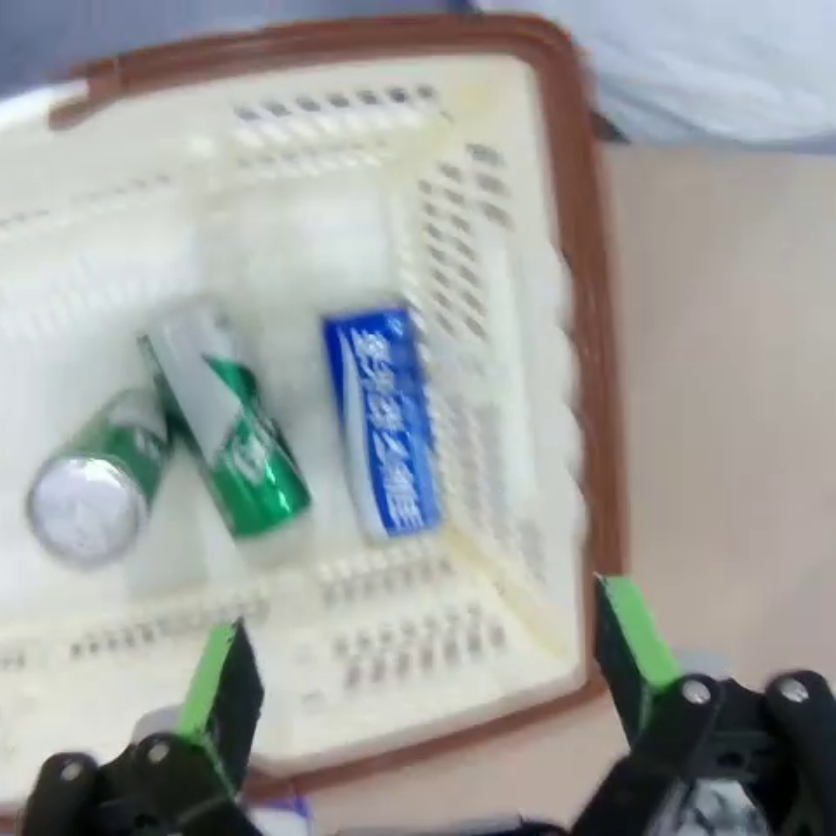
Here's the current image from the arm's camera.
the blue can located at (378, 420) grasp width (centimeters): 5
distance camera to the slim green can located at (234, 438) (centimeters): 32
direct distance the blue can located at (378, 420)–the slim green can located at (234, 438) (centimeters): 8
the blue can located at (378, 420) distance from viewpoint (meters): 0.34
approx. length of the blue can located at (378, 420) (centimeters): 13
